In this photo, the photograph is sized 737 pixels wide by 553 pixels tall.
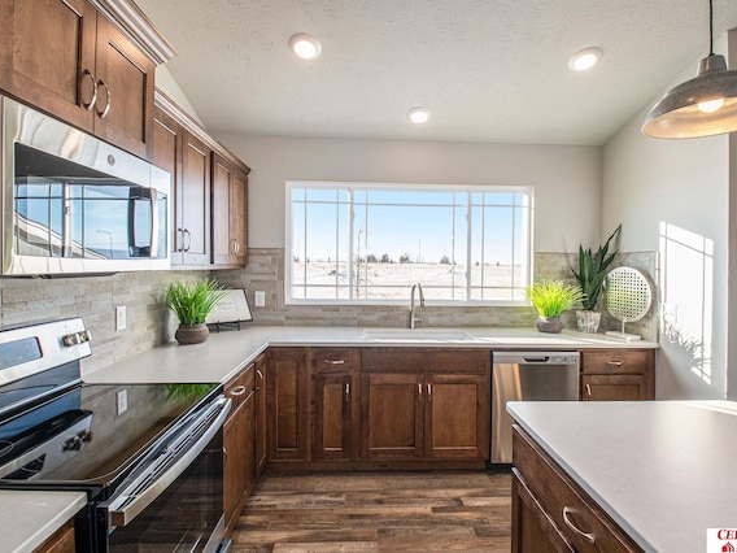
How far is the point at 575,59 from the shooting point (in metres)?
2.23

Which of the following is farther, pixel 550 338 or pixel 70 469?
pixel 550 338

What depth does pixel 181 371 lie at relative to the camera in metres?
1.81

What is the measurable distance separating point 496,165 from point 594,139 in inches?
33.2

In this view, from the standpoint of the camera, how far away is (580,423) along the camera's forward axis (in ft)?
3.82

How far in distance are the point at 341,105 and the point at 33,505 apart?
8.65ft

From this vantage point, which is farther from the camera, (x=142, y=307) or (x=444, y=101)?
(x=444, y=101)

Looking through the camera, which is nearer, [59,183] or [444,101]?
[59,183]

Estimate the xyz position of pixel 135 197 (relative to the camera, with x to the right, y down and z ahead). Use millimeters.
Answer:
(-869, -294, 1442)

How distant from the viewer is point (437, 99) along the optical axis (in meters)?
2.65

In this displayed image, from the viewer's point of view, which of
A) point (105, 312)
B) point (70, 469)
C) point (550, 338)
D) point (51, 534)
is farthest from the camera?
point (550, 338)

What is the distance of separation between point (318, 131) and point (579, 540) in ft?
9.80

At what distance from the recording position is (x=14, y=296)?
1.43 m

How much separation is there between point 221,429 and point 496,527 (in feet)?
5.12

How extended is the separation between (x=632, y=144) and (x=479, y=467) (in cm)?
267

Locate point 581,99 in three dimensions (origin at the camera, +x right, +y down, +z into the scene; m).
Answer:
(1.53, -1.27, 2.61)

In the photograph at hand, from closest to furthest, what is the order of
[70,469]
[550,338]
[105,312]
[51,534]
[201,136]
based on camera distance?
[51,534] → [70,469] → [105,312] → [201,136] → [550,338]

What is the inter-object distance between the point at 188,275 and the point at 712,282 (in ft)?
11.2

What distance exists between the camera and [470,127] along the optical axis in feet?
9.73

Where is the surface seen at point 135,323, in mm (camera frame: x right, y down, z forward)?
(-1318, 269, 2189)

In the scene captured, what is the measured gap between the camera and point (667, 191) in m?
2.44

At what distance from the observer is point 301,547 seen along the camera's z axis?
1.90m

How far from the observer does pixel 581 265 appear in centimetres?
307
